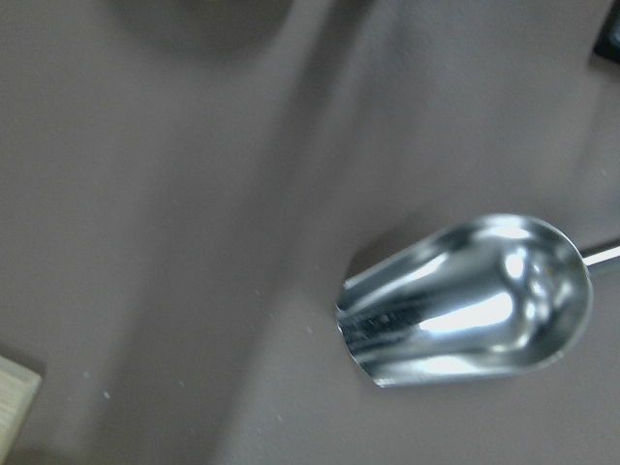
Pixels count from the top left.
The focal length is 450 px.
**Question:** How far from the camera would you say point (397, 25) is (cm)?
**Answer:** 29.9 cm

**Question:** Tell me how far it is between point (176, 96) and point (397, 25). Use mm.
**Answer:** 155 mm

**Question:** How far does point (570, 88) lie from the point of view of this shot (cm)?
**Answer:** 29.8 cm

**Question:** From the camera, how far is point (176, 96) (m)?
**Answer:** 0.301 m

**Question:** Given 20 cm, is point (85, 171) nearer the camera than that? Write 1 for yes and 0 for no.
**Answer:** 0

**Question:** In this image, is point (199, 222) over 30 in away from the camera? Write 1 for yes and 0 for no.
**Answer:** 0

